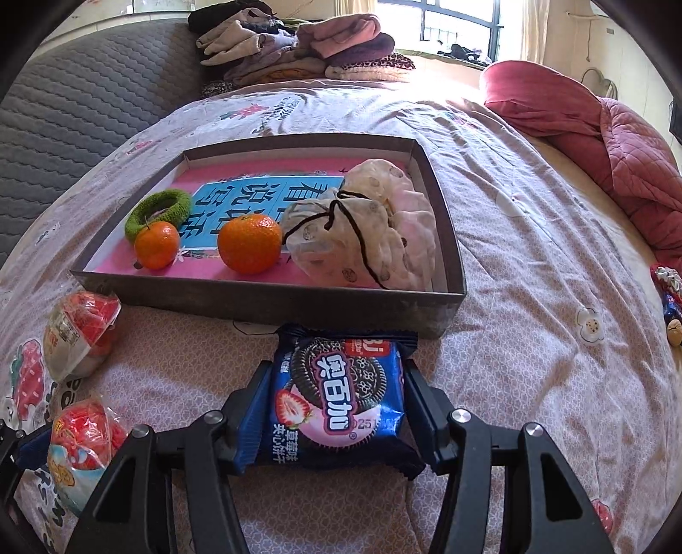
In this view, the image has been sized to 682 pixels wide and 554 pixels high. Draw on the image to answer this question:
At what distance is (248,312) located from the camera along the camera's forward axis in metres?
0.14

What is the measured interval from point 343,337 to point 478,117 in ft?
1.94

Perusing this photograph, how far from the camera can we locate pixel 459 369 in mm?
122

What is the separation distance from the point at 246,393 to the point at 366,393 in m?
0.05

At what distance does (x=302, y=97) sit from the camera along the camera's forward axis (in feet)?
1.56

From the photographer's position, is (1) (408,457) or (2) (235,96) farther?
(2) (235,96)

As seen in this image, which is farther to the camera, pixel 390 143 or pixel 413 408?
pixel 390 143

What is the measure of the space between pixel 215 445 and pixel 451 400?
10.4 centimetres

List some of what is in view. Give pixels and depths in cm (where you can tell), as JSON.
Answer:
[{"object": "drawstring pouch", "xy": [366, 230], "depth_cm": 11.9}, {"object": "pink quilt", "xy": [617, 141]}, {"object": "blue cookie packet", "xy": [336, 396], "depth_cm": 9.4}]

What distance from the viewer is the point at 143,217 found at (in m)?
0.20

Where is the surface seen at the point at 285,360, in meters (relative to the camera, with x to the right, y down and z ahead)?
(-0.022, 0.026, 0.107)

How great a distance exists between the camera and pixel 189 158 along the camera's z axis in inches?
10.91

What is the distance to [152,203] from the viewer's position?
206 millimetres

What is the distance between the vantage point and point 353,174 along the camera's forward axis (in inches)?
5.41

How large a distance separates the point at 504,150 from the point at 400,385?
44.2 cm

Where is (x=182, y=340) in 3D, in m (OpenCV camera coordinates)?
(-0.092, 0.025, 0.133)

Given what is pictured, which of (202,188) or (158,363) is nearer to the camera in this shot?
(158,363)

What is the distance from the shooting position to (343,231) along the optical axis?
122 millimetres
